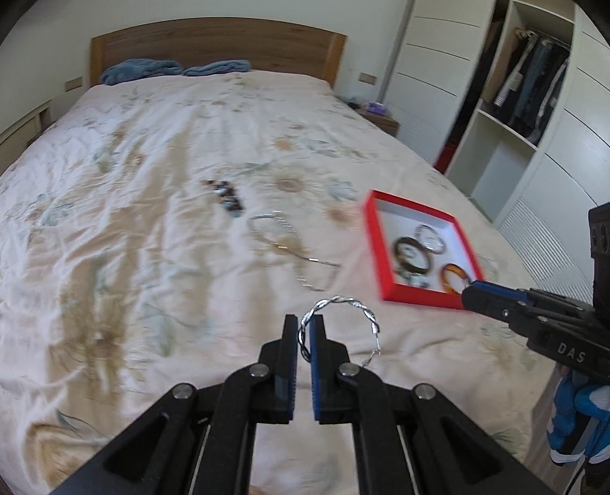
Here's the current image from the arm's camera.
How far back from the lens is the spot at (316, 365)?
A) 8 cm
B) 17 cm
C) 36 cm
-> A) 8 cm
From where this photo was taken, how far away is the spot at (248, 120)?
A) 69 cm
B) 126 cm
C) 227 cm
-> A) 69 cm
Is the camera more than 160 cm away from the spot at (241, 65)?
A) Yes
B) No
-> B) No
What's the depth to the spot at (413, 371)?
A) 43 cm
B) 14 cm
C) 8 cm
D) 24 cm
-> D) 24 cm
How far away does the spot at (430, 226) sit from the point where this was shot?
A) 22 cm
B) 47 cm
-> B) 47 cm
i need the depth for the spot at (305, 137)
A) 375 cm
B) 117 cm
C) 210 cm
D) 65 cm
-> D) 65 cm
